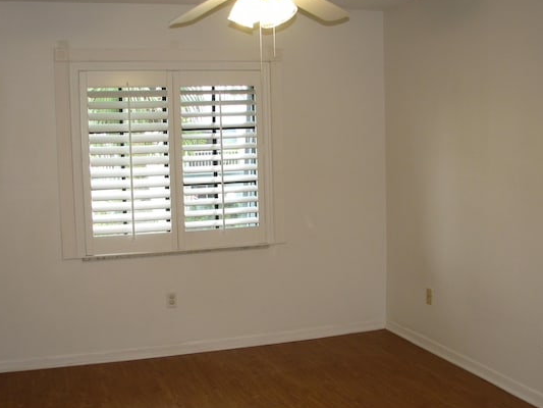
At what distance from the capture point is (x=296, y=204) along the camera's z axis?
14.8ft

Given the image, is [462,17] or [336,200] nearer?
[462,17]

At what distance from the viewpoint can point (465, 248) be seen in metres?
3.90

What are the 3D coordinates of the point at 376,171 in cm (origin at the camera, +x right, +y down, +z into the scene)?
(80, -25, 471)

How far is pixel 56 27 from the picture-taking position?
3.94 m

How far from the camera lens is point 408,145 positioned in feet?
14.6

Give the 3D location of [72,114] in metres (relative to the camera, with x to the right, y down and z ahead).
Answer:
(-1.31, -0.59, 3.98)

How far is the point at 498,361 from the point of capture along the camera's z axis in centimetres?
366

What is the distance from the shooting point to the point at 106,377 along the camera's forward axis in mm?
3899

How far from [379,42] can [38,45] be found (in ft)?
8.00

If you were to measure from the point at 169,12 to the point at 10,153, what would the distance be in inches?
55.6

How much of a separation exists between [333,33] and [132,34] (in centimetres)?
145

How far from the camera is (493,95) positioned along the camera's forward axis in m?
3.59

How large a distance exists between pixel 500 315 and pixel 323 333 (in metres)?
1.44

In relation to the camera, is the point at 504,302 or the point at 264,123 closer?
the point at 504,302

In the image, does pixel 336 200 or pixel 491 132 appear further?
pixel 336 200

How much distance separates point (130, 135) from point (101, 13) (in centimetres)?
82

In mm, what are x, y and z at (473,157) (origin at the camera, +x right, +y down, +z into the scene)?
(1235, -284, 3790)

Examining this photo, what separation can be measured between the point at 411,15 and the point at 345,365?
2.44 meters

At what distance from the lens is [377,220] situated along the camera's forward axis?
474 centimetres

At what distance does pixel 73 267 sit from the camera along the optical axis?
4.08 m
